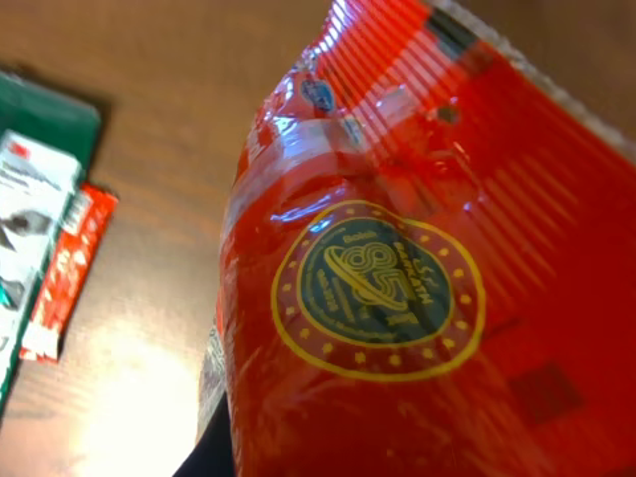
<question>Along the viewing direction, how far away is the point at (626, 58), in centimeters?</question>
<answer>35.1 centimeters</answer>
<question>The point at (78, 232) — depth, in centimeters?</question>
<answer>32.8 centimeters</answer>
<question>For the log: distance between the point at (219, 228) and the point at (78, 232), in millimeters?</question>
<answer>113 millimeters</answer>
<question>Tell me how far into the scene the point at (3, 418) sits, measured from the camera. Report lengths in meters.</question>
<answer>0.349 meters</answer>
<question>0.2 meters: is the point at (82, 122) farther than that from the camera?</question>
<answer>yes</answer>
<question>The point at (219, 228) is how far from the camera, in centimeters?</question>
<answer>34.3 centimeters</answer>
